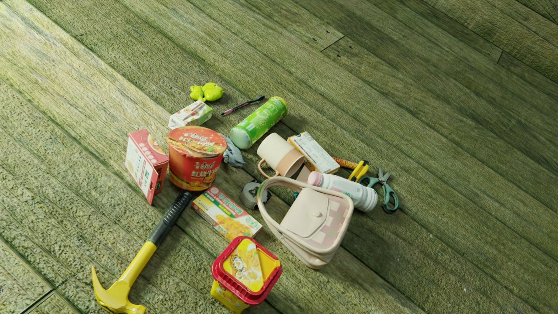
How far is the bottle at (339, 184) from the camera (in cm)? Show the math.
Opposite edges: (310, 172), (376, 205)
Actual span ≈ 19.3 cm
Span in the image = √((376 − 310)² + (205 − 172)²) = 74 px
Focal length ≈ 400 px
Depth = focal length × actual span / span in the image = 400 × 19.3 / 74 = 104.3 cm
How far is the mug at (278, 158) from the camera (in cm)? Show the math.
Opposite edges: (259, 145), (294, 173)
Actual span ≈ 12.1 cm
Span in the image = √((294 − 259)² + (173 − 145)²) = 45 px
Depth = focal length × actual span / span in the image = 400 × 12.1 / 45 = 107.6 cm
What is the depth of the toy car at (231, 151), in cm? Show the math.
Opposite edges: (222, 134), (236, 168)
Actual span ≈ 9.8 cm
Span in the image = √((236 − 222)² + (168 − 134)²) = 37 px
Depth = focal length × actual span / span in the image = 400 × 9.8 / 37 = 105.9 cm
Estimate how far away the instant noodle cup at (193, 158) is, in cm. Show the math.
Opposite edges: (196, 125), (196, 191)
Actual span ≈ 15.4 cm
Span in the image = 191 − 125 = 66 px
Depth = focal length × actual span / span in the image = 400 × 15.4 / 66 = 93.3 cm
